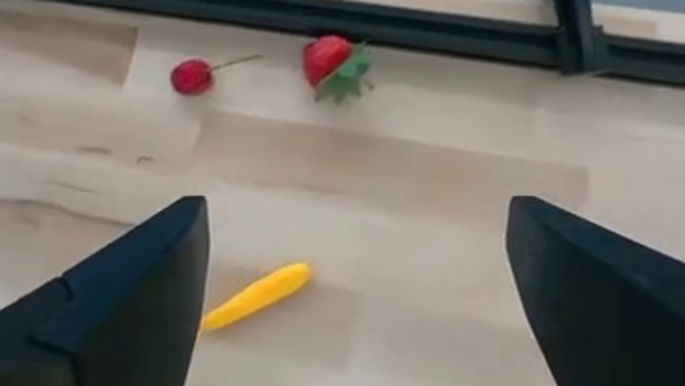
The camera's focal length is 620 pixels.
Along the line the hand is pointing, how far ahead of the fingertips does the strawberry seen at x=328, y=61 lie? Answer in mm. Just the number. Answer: 237
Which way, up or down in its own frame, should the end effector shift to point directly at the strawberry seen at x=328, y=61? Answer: down
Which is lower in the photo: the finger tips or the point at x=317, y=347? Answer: The point at x=317, y=347.
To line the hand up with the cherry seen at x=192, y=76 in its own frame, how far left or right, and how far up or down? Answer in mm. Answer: left by 84, down by 48
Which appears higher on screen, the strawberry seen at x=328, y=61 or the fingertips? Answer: The strawberry seen at x=328, y=61.
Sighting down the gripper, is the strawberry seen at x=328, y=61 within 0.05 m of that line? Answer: Yes.
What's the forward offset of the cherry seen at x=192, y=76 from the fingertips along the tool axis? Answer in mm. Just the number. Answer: 254
